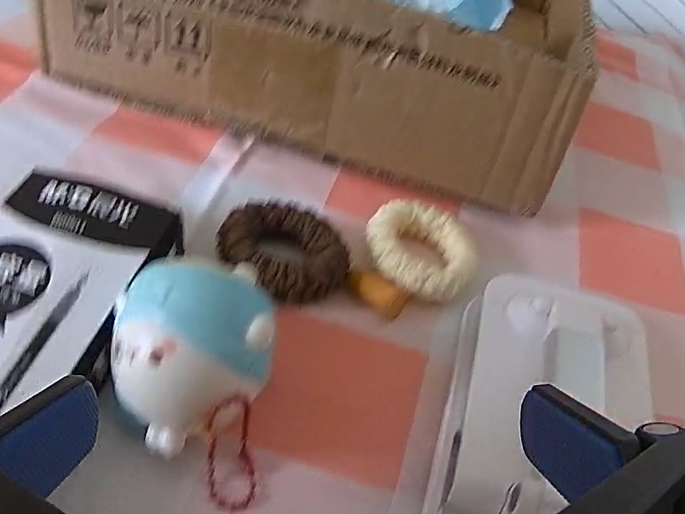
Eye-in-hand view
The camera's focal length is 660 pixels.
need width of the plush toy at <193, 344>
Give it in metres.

around 0.043 m

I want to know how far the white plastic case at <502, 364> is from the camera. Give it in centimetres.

around 20.5 cm

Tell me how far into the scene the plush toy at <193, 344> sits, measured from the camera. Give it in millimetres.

around 166 mm

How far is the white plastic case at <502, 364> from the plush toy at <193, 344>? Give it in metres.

around 0.101 m

